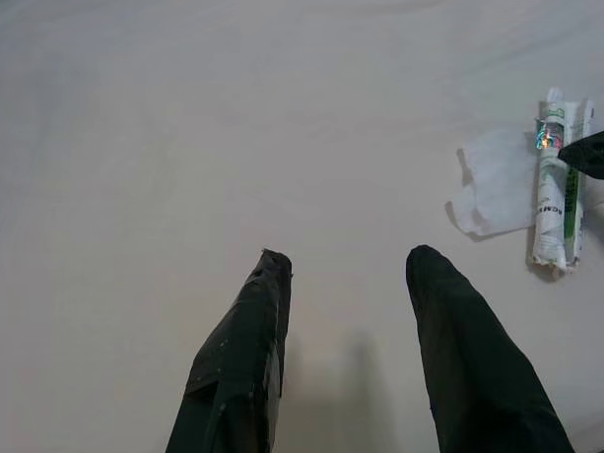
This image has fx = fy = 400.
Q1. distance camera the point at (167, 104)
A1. Maybe 41.4 cm.

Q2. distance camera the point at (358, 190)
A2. Maybe 28.9 cm.

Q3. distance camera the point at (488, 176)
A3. Maybe 26.3 cm.

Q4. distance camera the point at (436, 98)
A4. Maybe 31.2 cm.

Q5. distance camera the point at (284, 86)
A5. Maybe 37.5 cm.

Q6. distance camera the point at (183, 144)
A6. Maybe 37.3 cm.

